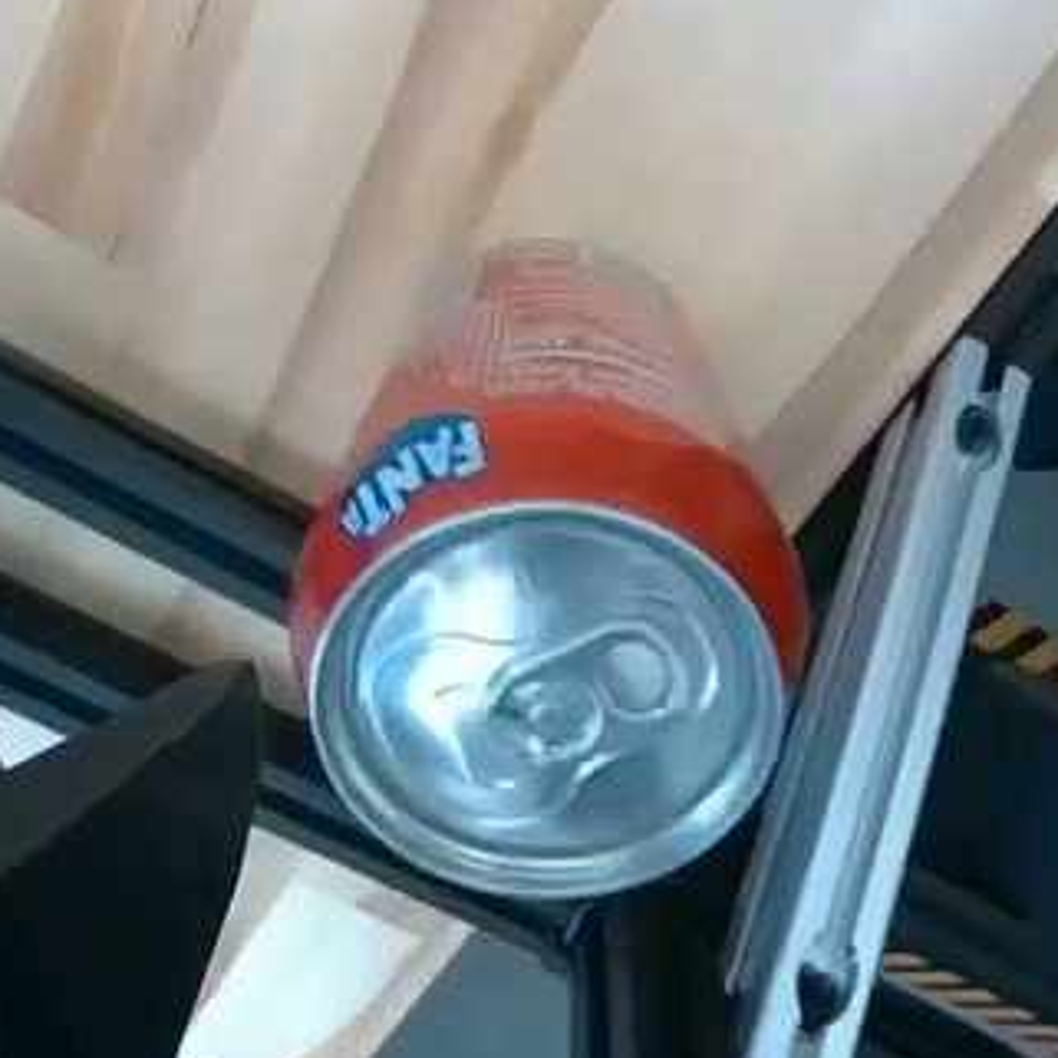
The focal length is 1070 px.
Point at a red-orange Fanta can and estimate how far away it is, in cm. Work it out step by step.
Pixel: (548, 621)
Opposite edges: (349, 480), (788, 693)
Apparent span = √((788 − 349)² + (693 − 480)²) = 488 px
True span ≈ 5.8 cm
Depth = focal length × true span ÷ apparent span = 1070 × 5.8 ÷ 488 = 12.7 cm
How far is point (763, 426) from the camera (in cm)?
24.0
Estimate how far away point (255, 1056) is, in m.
0.337
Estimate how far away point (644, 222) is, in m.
0.221
